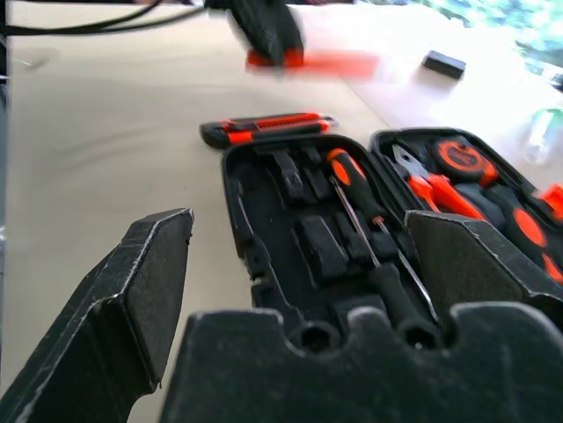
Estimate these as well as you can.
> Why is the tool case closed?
The tool case is actually open, with its tools showing.
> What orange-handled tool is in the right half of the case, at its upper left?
Pliers
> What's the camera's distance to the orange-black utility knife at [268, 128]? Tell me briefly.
Roughly 0.352 meters.
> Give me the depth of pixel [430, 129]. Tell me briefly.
Close to 0.372 meters.
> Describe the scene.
An open black tool case lies on a pale tabletop, holding orange-and-black hand tools such as a screwdriver and pliers. A utility knife lies just beyond the case, and a blurry orange-and-black object appears near the top. Dark gripper parts fill the bottom of the view.
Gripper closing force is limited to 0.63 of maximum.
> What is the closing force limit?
0.63 of maximum
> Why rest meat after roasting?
Resting lets the juices redistribute so that less liquid runs out when the meat is sliced.
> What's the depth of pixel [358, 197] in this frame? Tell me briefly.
0.288 meters or so.
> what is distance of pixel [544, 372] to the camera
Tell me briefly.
It's roughly 0.043 meters from the lens.
